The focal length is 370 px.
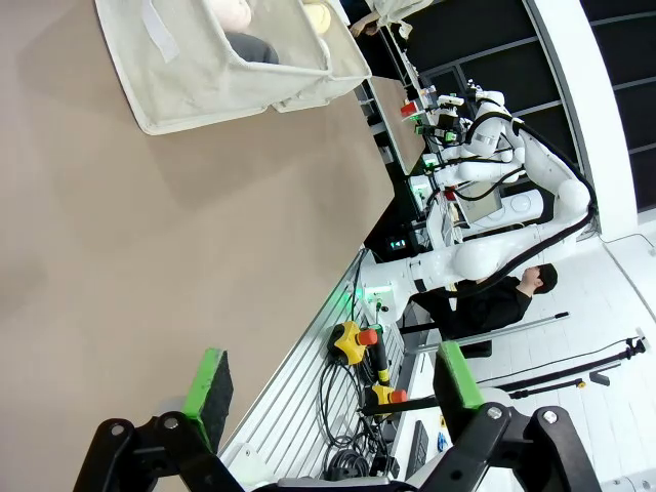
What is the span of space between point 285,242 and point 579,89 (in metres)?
4.517

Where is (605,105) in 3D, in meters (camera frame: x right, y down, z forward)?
(3.286, -1.733, 3.250)

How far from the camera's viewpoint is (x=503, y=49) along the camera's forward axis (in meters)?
3.656

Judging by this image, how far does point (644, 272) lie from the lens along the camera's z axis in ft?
9.584

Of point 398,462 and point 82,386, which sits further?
point 398,462

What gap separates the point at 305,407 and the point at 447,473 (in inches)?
26.85

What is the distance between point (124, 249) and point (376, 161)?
88.7cm

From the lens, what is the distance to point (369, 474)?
805 mm

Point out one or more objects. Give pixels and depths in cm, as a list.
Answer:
- dark grey towel (251, 46): 44.2 cm

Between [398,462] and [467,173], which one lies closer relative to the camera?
[398,462]

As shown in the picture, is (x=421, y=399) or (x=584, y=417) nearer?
(x=421, y=399)

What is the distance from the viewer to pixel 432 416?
4.171ft

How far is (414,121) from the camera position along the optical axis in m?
2.665

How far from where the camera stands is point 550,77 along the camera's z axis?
139.98 inches

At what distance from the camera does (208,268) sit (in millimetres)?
392

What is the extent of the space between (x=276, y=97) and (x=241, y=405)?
40.4 centimetres

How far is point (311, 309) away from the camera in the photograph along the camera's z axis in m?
0.554

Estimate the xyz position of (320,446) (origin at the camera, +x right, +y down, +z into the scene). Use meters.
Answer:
(-0.012, 0.408, 0.711)
